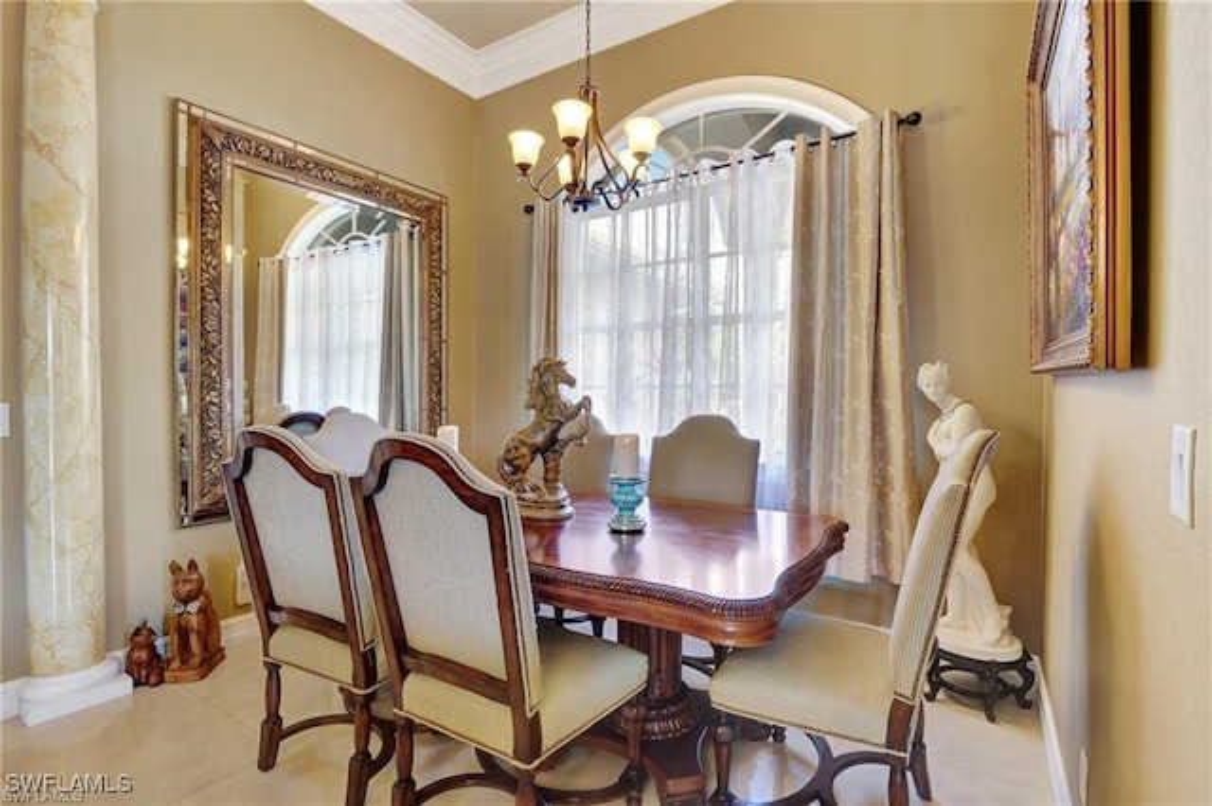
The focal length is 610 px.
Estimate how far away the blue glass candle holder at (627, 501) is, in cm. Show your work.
Edge pixels: (627, 476), (626, 534)
Real size ≈ 18.0 cm
Size in pixels = √((627 - 626)² + (534 - 476)²) = 58 px
Distance from the camera = focal length · real size / size in pixels = 610 · 18.0 / 58 = 189.3 cm
